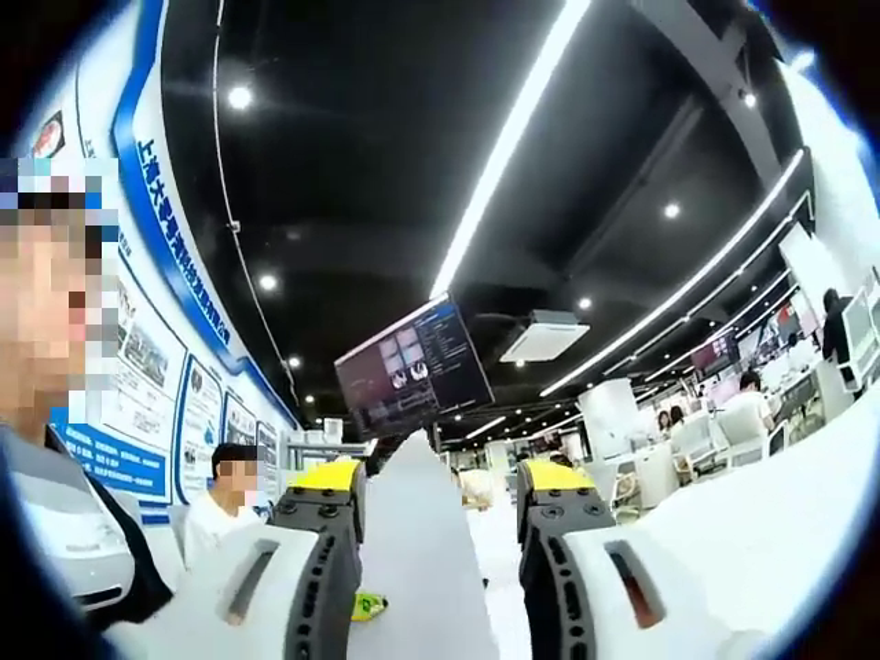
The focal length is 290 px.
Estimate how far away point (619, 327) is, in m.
4.007
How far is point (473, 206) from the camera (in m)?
1.735
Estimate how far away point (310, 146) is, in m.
1.558
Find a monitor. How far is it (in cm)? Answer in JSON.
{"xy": [417, 371], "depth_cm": 92.6}
